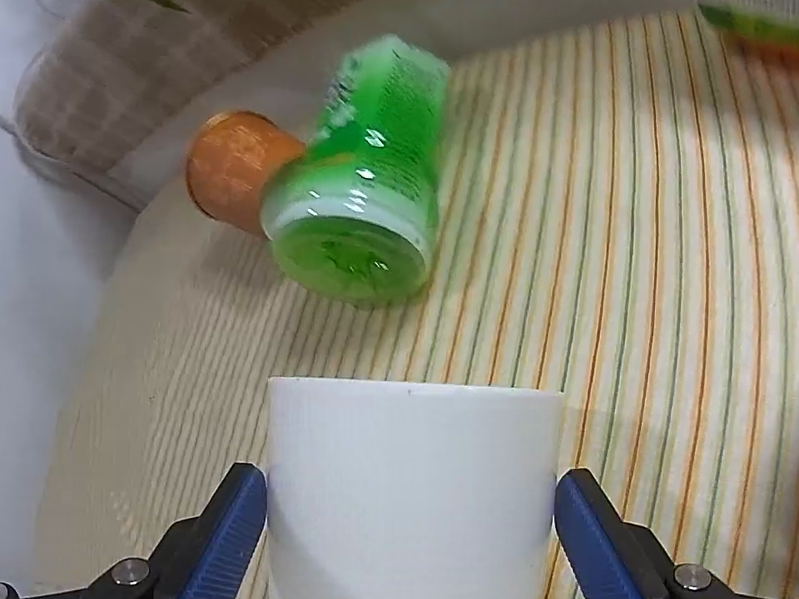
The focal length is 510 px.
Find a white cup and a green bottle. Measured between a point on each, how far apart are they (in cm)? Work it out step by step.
White cup: pixel (408, 498), depth ≈ 9.1 cm
Green bottle: pixel (352, 213), depth ≈ 17.4 cm
Offset in the image plane ≈ 7.4 cm
Depth offset = 17.4 − 9.1 = 8.3 cm
Distance = √(offset in the image plane² + depth offset²) = √(7.4² + 8.3²) = 11.1 cm
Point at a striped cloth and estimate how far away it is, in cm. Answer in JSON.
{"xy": [667, 213], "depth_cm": 16.5}
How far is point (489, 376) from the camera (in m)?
0.183
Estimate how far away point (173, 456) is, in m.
0.281
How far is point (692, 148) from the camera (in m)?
0.167
